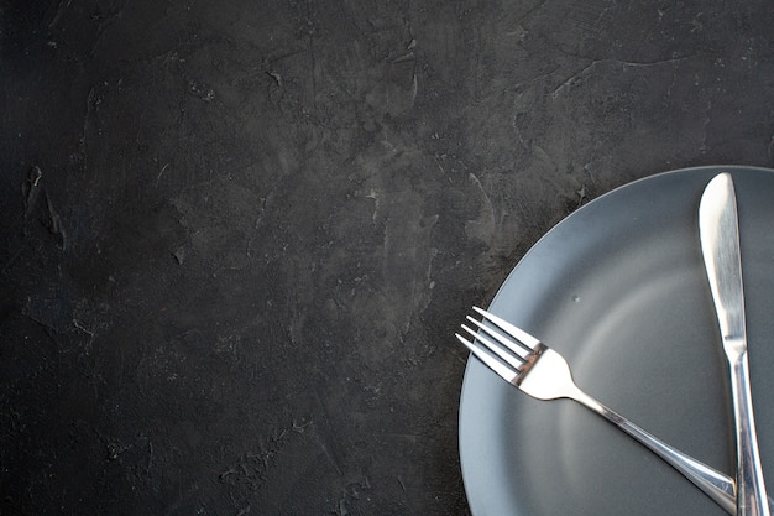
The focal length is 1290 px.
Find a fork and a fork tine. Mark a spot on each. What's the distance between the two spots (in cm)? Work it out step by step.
Fork: at (559, 384), depth ≈ 65.0 cm
Fork tine: at (510, 329), depth ≈ 64.8 cm
Offset in the image plane ≈ 3.7 cm
Depth offset = 65.0 − 64.8 = 0.2 cm
Straight-line distance = √(offset in the image plane² + depth offset²) = √(3.7² + 0.2²) = 3.7 cm
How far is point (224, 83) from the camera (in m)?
0.720
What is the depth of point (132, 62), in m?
0.728
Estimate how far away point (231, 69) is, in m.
0.720
